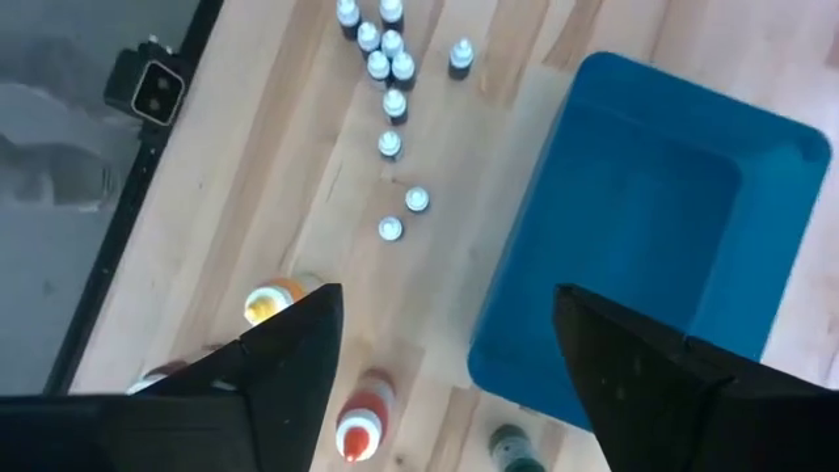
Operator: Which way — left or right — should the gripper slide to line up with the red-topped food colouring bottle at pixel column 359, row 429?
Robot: left
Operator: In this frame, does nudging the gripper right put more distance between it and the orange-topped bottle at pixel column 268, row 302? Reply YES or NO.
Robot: YES
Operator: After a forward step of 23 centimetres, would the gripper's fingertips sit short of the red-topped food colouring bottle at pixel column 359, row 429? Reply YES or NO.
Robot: NO
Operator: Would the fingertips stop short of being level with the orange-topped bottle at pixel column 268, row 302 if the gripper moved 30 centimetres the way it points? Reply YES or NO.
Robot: NO
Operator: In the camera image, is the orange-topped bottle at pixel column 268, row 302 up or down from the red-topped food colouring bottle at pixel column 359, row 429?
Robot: up
